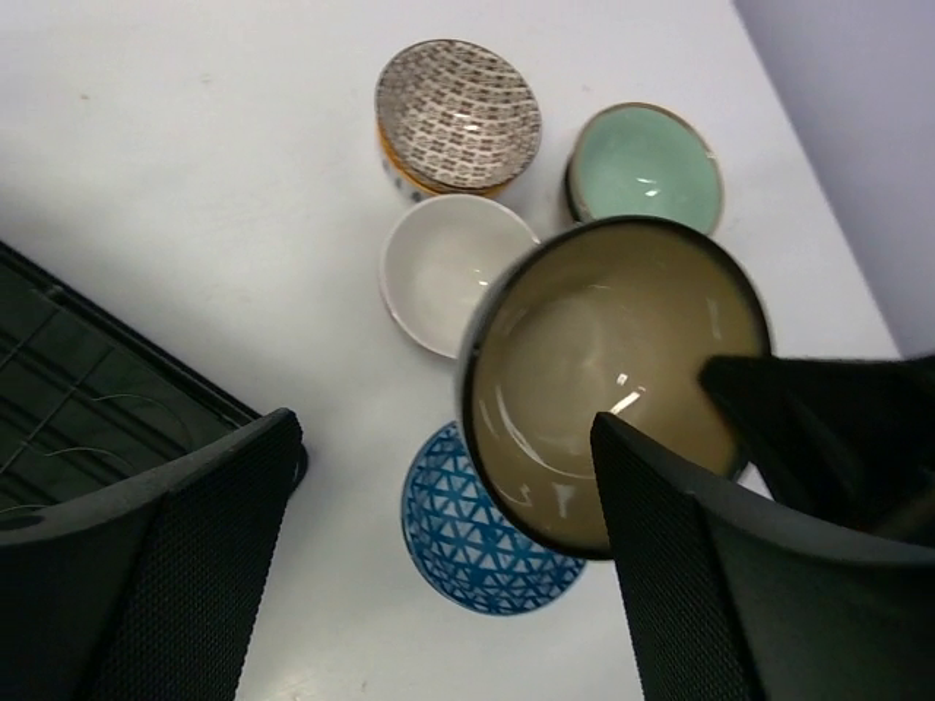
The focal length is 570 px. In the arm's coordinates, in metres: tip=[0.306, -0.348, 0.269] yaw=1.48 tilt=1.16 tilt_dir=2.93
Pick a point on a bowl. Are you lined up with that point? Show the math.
Bowl: pixel (469, 554)
Spot straight below the gripper: (354, 474)
Gap right in the picture: about 0.072 m
Gap up in the picture: about -0.050 m
Picture right, in the arm's axes = (cos(yaw), sin(yaw)) = (cos(1.48), sin(1.48)) = (0.091, 0.996)
Picture up, in the arm's axes = (-sin(yaw), cos(yaw)) = (-0.996, 0.091)
Move = gap right * picture right + gap up * picture up = 0.072 * (0.091, 0.996) + (-0.050) * (-0.996, 0.091) = (0.056, 0.067) m
New position = tip + move = (0.306, -0.348) + (0.056, 0.067) = (0.362, -0.281) m
Length of the move = sqrt(0.056^2 + 0.067^2) = 0.087 m
Lined up (within 0.02 m)? 0.087 >= 0.02, so no
